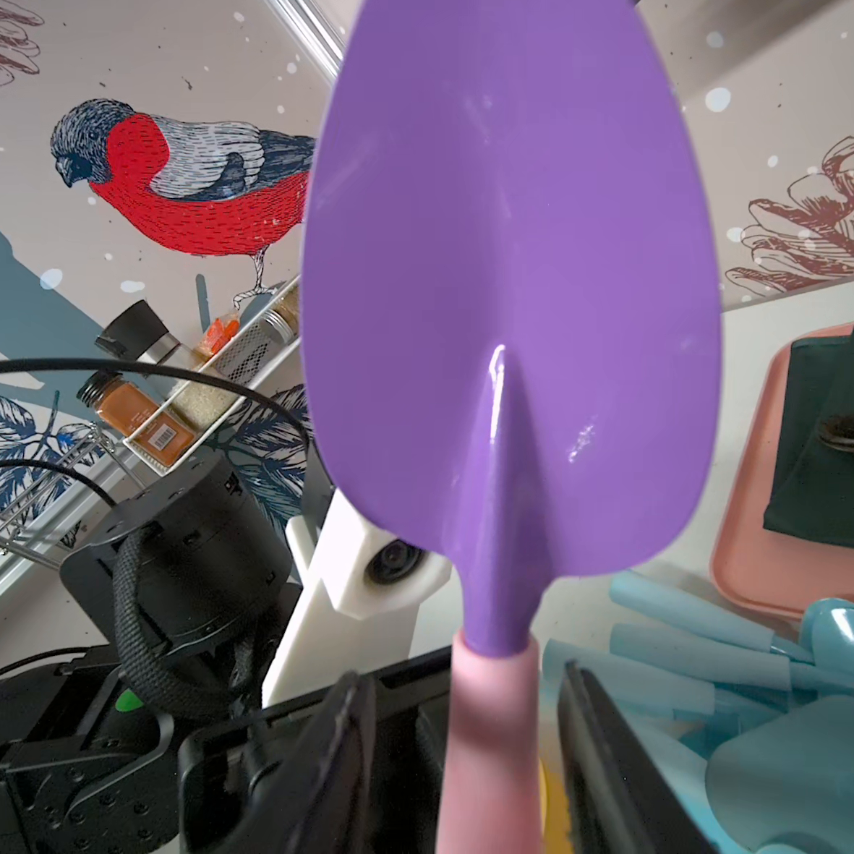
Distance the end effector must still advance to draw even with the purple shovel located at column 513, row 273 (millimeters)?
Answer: 21 millimeters
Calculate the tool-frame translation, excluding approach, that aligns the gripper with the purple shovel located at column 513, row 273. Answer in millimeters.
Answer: 8 millimeters to the right and 71 millimeters up
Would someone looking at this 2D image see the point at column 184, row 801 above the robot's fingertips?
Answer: no
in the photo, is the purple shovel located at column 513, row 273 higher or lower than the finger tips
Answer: higher
